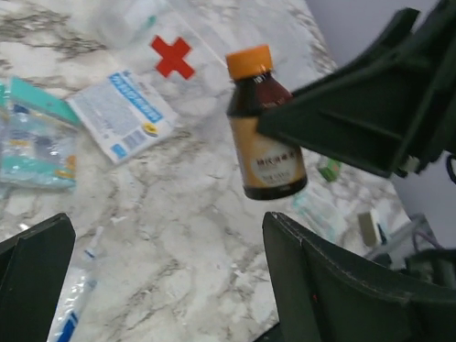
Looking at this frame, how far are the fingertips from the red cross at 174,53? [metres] 0.281 m.
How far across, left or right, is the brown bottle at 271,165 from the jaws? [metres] Right 0.063 m.
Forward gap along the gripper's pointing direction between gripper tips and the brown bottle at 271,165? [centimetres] 7.0 cm.
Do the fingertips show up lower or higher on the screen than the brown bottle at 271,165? Lower.
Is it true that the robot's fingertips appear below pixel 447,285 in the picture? No.
